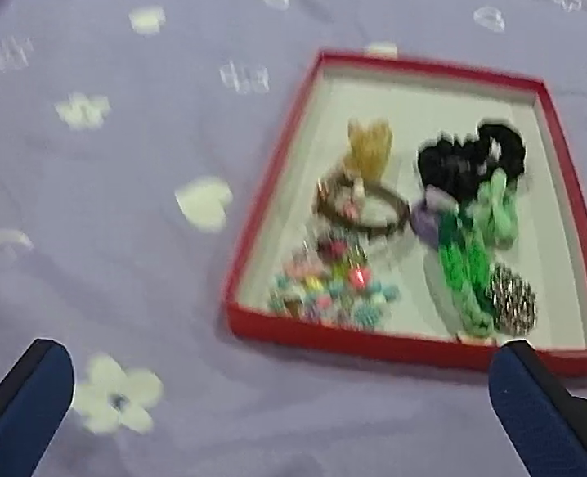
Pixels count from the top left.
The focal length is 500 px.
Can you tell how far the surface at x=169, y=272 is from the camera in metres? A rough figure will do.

The camera is 0.29 metres from the surface at x=169, y=272.

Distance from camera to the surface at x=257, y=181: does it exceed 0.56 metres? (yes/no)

No.

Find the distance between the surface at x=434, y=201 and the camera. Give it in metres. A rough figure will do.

I'd estimate 0.32 metres.

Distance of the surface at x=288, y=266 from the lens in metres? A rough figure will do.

The camera is 0.30 metres from the surface at x=288, y=266.

